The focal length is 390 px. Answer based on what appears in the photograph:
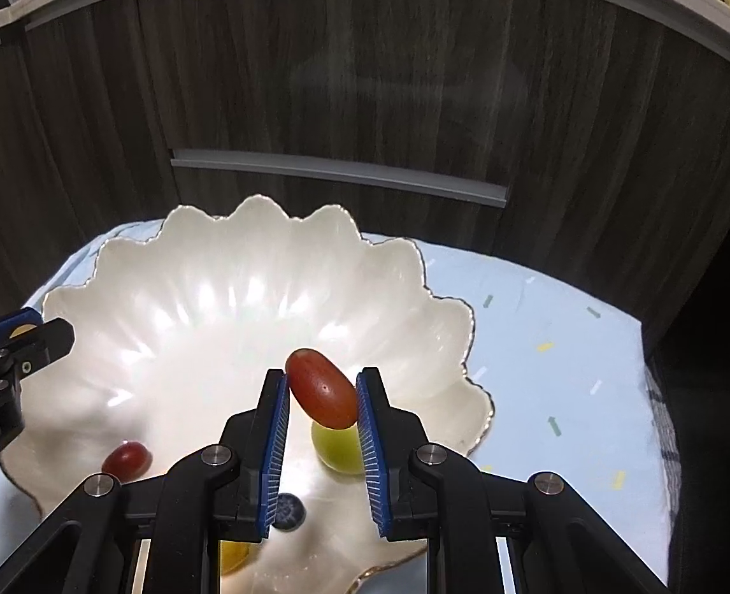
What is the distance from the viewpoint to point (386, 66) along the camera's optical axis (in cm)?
45.5

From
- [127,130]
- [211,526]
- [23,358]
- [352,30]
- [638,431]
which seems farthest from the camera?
[127,130]

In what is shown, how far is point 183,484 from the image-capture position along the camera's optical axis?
0.217ft

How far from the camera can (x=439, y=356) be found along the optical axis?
0.225 m

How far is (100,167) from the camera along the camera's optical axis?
66.4cm

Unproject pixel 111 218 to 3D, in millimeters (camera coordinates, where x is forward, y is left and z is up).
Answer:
(772, 597, 183)

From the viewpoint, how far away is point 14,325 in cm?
13.4

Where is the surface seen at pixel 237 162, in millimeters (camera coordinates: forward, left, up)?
(605, 210, 226)

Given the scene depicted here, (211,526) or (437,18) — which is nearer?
(211,526)

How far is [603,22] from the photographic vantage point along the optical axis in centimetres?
33.2

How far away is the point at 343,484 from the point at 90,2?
2.540 ft

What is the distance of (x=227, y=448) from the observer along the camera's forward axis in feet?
0.258

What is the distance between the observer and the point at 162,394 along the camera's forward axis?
0.784 feet

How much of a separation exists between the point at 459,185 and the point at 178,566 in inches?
22.90

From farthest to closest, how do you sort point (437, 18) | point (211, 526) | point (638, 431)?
1. point (437, 18)
2. point (638, 431)
3. point (211, 526)

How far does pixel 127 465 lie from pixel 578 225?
0.646m

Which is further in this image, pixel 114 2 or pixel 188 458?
pixel 114 2

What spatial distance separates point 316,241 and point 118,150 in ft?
2.030

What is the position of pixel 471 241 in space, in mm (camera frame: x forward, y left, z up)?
(626, -177, 90)

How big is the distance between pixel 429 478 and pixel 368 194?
1.850 ft

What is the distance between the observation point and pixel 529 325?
299 mm

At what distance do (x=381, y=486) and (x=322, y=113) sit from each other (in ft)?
1.791
